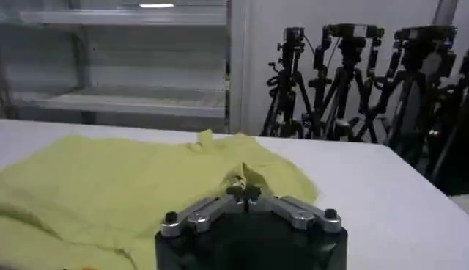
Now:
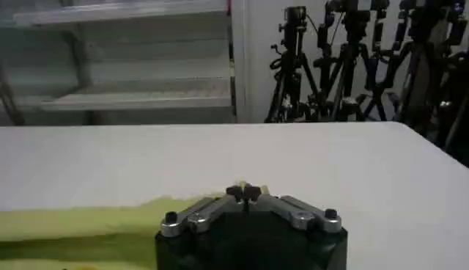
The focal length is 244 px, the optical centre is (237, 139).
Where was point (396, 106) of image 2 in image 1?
[387, 131]
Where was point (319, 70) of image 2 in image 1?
[313, 90]
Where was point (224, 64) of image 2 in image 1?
[221, 77]
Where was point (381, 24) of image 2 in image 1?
[376, 52]
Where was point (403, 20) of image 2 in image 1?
[397, 50]
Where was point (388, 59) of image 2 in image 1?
[382, 85]
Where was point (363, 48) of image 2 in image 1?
[357, 73]
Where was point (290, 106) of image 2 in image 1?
[284, 122]
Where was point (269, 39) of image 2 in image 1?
[267, 57]
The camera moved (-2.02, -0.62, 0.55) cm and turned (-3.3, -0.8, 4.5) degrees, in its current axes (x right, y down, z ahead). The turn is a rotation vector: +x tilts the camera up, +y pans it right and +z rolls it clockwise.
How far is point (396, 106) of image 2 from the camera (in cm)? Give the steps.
Same point in image 1: (387, 131)
Lens distortion: small
With the camera's turn undone = (387, 131) rotated by (3.3, 0.8, -4.5) degrees = (391, 105)
Shift in x = 391 − 396 = -5 px, too small to triangulate
Depth by eye ≈ 114.1 cm
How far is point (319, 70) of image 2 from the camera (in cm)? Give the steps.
Same point in image 1: (313, 90)
Lens distortion: small
With the camera's turn undone = (313, 90) rotated by (3.3, 0.8, -4.5) degrees = (313, 69)
Shift in x = 313 − 319 = -6 px, too small to triangulate
Depth by eye ≈ 124.6 cm
